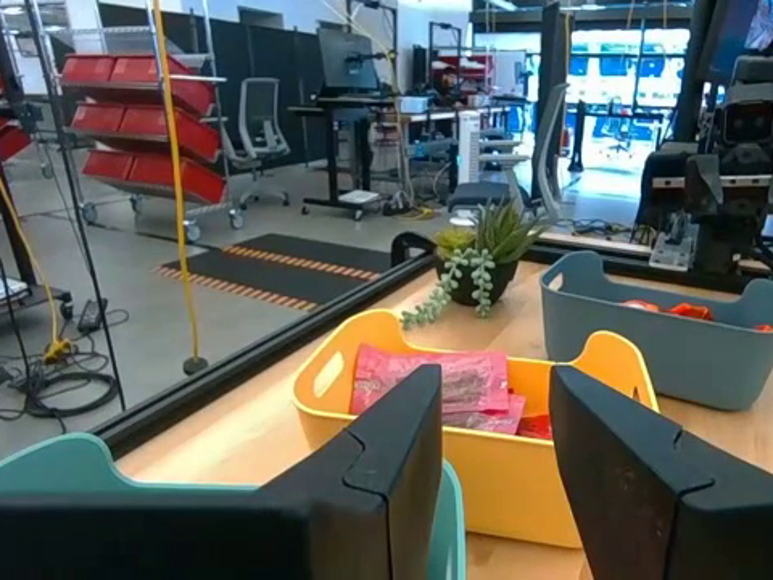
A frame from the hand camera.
In the photo, the pale yellow-orange bin at (516,505) is found to the right of the gripper.
Compared with the jaws, the blue-grey bin at (709,360) is off to the right.
The gripper's remaining advance to be level with the blue-grey bin at (709,360) is twenty-six centimetres.
